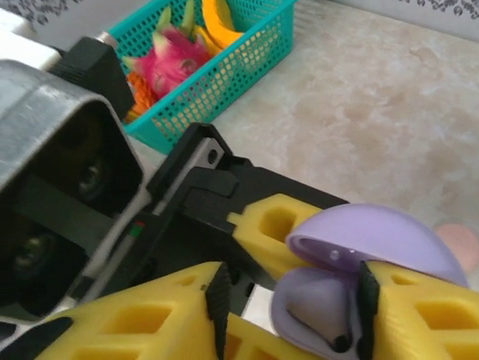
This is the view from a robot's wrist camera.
the pale pink disc L/R of the fingertips = right
left-right and up-down from the gripper's centerline to the light purple charging case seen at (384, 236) = right 22 mm, up 14 mm
remaining end effector advance to the pale pink disc = 199 mm
the light purple charging case camera range = 87 mm
